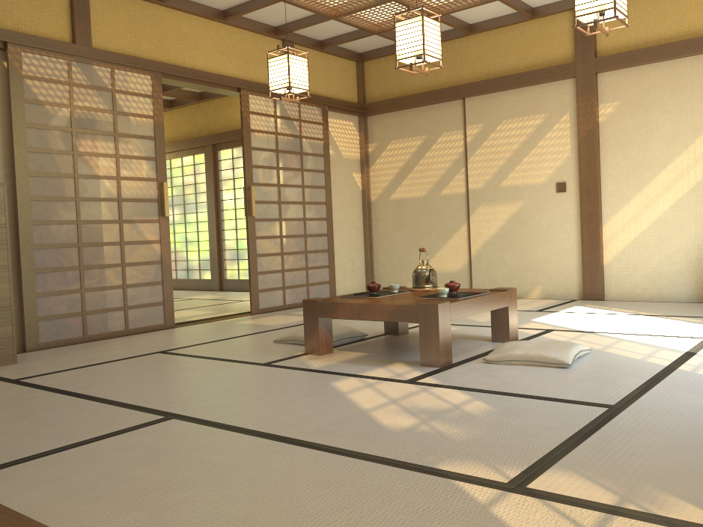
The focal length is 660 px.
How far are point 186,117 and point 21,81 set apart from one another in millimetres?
5622

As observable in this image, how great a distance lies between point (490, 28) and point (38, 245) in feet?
16.3

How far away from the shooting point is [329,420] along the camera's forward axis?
2.68 meters

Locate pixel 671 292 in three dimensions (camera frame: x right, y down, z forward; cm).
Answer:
(298, 27, 618)

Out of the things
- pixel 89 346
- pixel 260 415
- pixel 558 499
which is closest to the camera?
pixel 558 499

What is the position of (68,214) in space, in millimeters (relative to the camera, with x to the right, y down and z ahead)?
(-2201, -382, 5171)

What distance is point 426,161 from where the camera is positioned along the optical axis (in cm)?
778

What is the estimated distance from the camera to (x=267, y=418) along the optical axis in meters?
2.75

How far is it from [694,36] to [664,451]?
5066mm

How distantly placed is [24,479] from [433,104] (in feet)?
21.0

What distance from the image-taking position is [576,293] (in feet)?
22.1

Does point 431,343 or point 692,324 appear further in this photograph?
point 692,324

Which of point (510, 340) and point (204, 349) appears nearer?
point (510, 340)

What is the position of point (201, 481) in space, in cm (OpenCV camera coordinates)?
(-47, 68, 206)

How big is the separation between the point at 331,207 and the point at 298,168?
2.19 ft

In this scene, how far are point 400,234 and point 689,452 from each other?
605 centimetres

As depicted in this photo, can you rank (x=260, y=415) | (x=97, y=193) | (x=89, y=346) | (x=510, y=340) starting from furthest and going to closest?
(x=97, y=193) → (x=89, y=346) → (x=510, y=340) → (x=260, y=415)

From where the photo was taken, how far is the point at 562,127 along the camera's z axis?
22.1ft

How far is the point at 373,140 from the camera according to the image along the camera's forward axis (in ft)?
27.0

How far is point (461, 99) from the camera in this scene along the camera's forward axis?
7443 millimetres

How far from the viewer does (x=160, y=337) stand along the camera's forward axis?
5.29m

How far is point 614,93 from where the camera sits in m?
6.39

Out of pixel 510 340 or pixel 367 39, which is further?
pixel 367 39
